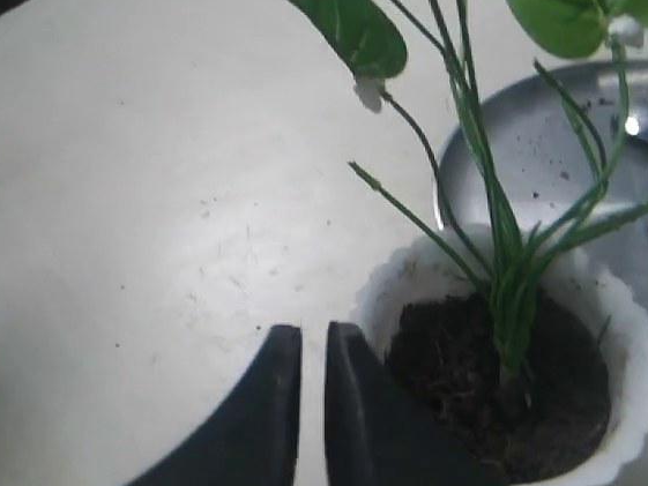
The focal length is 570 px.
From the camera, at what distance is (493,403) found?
0.27 meters

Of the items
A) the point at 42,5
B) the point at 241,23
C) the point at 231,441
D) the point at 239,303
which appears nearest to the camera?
the point at 231,441

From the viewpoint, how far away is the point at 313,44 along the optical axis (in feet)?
1.96

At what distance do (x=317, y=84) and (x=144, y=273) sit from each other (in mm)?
245

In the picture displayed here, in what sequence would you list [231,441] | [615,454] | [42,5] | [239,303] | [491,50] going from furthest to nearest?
[42,5], [491,50], [239,303], [615,454], [231,441]

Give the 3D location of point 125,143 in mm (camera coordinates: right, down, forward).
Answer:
(-197, -99, 560)

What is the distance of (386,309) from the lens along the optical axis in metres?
0.28

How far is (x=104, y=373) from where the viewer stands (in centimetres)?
39.5

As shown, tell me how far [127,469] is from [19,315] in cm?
17.3

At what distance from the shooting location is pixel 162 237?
464mm

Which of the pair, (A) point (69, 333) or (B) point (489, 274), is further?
(A) point (69, 333)

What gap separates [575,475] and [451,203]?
224 mm

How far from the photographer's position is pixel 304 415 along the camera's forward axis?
0.34 metres

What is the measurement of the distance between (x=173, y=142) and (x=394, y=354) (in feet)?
1.13

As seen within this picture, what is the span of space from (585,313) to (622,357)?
2.6 centimetres

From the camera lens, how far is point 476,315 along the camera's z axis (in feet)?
0.97

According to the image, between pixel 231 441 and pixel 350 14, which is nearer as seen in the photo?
pixel 231 441

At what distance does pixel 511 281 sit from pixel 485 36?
34.9 cm

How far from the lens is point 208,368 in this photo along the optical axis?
37.8 centimetres

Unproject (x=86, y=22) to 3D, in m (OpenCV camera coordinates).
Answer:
(-0.325, -0.301, 0.763)

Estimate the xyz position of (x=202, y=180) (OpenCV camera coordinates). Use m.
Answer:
(-0.107, -0.055, 0.497)

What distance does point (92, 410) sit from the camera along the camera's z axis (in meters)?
0.38

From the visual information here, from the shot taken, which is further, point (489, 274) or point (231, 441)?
point (489, 274)
